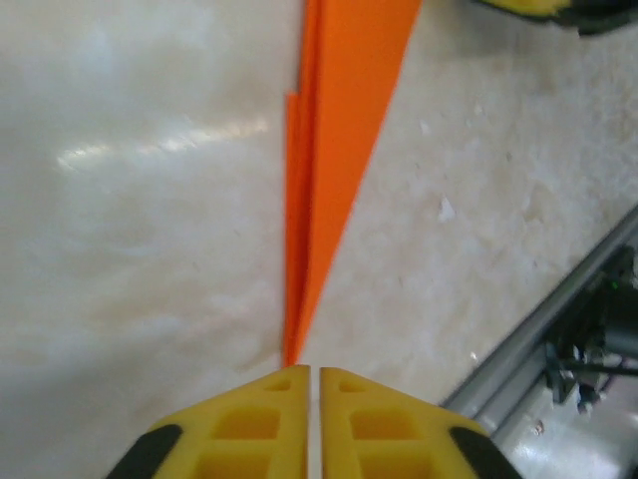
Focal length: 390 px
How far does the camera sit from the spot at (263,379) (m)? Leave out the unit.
0.083
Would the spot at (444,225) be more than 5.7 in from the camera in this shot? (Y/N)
Y
